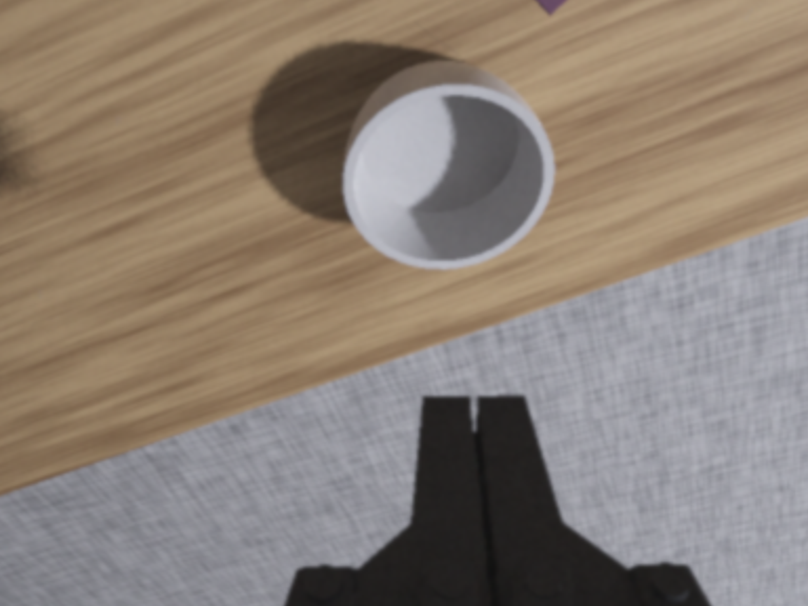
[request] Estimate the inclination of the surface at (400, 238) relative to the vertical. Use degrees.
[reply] 4
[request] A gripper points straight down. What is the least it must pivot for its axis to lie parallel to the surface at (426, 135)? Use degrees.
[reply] 90
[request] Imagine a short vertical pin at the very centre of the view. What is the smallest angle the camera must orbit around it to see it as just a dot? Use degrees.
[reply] 40
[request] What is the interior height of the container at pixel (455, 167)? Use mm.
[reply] 19
